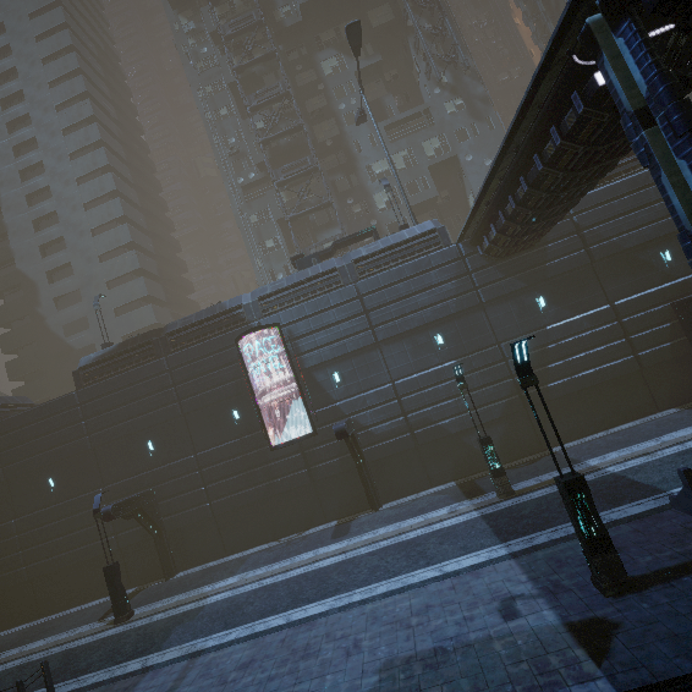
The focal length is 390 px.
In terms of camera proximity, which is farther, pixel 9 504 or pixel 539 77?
pixel 9 504

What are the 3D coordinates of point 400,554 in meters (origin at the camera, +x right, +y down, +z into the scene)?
(1.92, 7.46, 13.80)

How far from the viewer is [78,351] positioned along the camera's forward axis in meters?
39.0

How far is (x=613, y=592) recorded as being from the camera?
26.6 feet

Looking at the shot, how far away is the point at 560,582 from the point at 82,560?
2492 cm

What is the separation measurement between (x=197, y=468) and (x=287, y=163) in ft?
99.7

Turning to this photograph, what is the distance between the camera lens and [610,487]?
527 inches

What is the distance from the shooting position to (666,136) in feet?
27.8

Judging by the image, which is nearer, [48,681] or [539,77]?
[539,77]

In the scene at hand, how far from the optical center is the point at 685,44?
30.9ft

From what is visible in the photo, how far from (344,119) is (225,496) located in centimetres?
3587

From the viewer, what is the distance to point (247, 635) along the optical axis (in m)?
11.8

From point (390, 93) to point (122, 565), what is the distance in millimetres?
45721

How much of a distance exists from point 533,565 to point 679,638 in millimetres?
3804

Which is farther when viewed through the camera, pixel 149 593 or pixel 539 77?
pixel 149 593

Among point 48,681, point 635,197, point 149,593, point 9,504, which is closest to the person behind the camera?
point 48,681

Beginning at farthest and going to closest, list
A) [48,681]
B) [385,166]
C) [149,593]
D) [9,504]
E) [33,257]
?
[33,257] → [385,166] → [9,504] → [149,593] → [48,681]

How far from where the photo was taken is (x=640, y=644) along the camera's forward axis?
677 centimetres

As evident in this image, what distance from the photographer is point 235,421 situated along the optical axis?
72.7ft

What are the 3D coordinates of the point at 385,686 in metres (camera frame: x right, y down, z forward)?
(0.80, 6.93, 7.76)

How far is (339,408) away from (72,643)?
1565 centimetres

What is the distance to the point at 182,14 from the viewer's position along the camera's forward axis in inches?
1665

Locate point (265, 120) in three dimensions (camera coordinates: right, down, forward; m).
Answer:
(-8.13, -22.64, 39.93)
